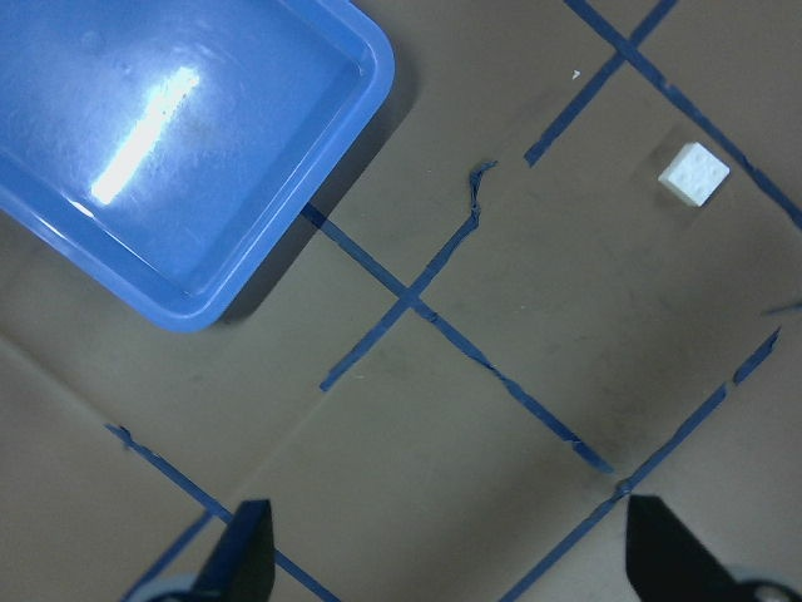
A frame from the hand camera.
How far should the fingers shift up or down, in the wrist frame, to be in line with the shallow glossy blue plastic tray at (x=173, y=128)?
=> Up 16.1 cm.
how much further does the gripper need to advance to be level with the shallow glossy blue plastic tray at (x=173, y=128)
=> Approximately 28.8 cm.
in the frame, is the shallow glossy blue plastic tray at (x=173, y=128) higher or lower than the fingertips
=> Higher.
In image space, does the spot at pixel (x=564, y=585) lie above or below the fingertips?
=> Below.
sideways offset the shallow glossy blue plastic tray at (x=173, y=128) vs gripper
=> Left 18.5 cm.
